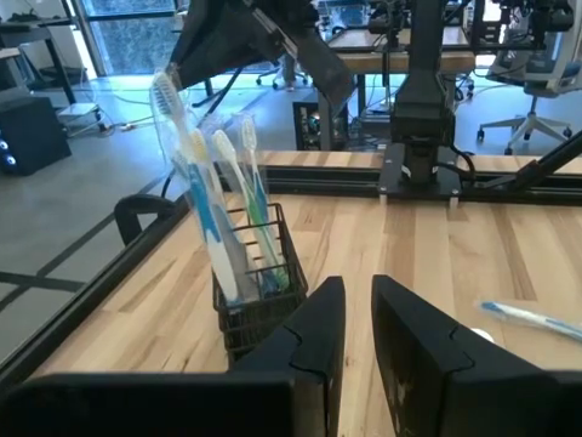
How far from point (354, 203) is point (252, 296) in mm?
317

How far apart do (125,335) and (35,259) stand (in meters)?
2.08

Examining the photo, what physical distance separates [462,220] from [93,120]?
13.519 feet

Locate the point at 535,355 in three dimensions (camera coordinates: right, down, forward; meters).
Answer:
(0.225, 0.126, 0.341)

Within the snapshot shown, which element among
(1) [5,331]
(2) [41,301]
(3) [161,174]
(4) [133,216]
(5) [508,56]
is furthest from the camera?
(3) [161,174]

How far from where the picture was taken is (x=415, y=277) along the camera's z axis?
17.79 inches

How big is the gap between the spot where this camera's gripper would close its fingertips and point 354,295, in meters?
0.34

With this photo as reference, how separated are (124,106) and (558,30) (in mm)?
4096

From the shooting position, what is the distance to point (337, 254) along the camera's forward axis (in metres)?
0.51

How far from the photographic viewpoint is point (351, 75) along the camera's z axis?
0.806 ft

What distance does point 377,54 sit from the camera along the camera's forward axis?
169.6 centimetres

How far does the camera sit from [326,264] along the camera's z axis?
49.6 cm

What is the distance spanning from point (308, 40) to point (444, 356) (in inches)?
9.10

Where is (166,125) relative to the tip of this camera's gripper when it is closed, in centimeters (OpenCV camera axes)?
(-10.7, -8.6, 17.9)

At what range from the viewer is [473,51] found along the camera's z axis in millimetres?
1655

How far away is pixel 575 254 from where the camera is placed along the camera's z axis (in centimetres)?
45.1

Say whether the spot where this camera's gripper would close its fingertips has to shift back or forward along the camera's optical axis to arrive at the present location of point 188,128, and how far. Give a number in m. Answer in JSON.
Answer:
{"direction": "forward", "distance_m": 0.184}

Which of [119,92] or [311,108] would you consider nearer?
[311,108]

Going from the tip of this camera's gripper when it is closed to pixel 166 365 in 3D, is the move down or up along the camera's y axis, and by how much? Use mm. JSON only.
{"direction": "down", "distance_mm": 122}

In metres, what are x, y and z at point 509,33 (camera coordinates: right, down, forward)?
(1.214, -1.028, 2.075)

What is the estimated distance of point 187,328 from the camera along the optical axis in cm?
42.7

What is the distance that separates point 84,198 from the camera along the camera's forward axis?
2.73m

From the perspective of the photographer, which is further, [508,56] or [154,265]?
[508,56]

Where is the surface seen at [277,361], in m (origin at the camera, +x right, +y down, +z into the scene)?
(-0.002, 0.022, 0.061)

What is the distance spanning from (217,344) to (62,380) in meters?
0.39

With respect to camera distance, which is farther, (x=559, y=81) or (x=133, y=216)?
(x=559, y=81)

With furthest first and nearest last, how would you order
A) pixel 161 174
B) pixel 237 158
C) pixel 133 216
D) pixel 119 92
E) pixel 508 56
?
pixel 119 92, pixel 161 174, pixel 508 56, pixel 133 216, pixel 237 158
